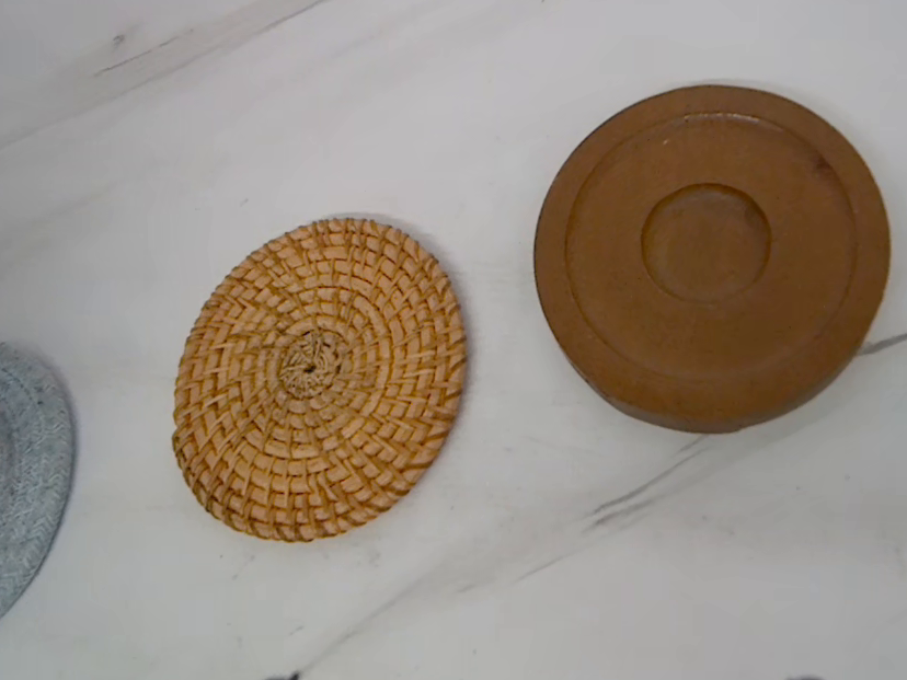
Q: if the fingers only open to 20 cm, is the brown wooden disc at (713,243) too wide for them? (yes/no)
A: No
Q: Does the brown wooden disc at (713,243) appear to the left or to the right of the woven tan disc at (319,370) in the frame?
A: Right
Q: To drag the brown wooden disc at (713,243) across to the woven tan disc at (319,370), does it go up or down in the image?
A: Down
